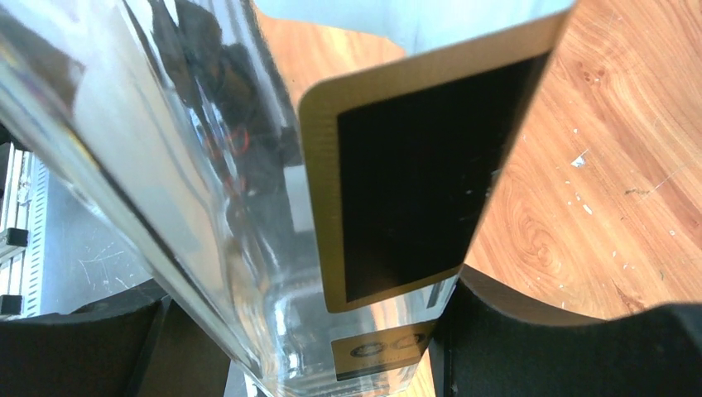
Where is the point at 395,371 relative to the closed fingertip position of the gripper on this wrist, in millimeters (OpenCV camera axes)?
(21, 37, -36)

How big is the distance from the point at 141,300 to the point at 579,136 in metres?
0.34

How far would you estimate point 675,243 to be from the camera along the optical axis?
10.08 inches

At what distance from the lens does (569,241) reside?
0.928 feet

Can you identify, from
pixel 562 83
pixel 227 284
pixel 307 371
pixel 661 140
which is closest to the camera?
pixel 227 284

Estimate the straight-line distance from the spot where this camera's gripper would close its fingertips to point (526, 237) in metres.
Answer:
0.21

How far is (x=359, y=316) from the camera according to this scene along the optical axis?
8.0 cm

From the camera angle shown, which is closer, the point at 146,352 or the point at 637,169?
the point at 146,352

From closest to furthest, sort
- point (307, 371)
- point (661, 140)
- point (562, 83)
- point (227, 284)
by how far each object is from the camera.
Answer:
point (227, 284) < point (307, 371) < point (661, 140) < point (562, 83)

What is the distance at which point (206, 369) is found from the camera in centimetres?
10.0

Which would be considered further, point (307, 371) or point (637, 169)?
point (637, 169)

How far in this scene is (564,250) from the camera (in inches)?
11.12

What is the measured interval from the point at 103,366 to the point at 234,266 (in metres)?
0.03

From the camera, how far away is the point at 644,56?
30.0 centimetres

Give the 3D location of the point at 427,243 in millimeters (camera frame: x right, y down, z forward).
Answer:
(15, 9, 65)

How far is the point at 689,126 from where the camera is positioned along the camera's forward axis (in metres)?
0.27

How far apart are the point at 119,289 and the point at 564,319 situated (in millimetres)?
529

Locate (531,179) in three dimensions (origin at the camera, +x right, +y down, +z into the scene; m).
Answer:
(0.160, -0.014, 0.307)

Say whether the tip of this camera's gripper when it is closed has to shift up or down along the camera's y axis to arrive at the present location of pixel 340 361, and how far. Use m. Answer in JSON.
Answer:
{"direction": "down", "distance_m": 0.026}

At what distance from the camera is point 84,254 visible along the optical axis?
0.51 m

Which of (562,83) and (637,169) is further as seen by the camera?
(562,83)

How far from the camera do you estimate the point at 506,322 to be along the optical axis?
6.4cm

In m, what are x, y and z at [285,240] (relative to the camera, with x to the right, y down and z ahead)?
(-0.010, 0.007, 0.060)

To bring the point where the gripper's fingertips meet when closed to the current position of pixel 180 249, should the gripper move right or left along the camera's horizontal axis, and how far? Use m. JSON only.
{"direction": "left", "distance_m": 0.021}

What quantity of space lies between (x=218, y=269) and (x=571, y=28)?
0.40 m

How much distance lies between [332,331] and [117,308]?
0.04 metres

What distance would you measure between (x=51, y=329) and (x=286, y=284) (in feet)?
0.12
